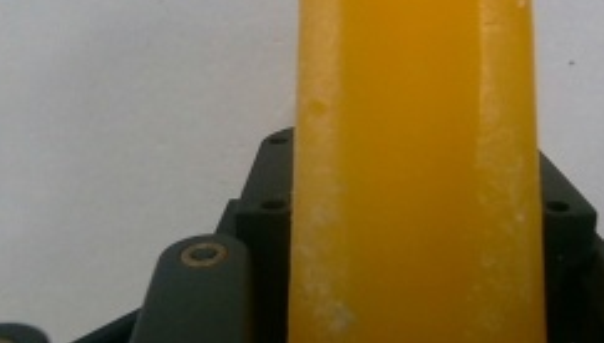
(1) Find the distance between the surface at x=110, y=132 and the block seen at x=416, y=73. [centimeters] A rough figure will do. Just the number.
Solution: 9
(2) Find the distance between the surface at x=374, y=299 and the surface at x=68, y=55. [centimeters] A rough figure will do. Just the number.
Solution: 10
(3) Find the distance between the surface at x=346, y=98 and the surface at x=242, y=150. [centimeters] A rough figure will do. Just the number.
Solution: 6
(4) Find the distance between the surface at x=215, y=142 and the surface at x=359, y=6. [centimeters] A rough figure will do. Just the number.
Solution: 7
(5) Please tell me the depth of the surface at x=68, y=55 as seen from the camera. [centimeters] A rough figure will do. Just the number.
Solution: 14
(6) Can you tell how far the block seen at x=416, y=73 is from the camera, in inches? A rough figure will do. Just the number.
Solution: 3
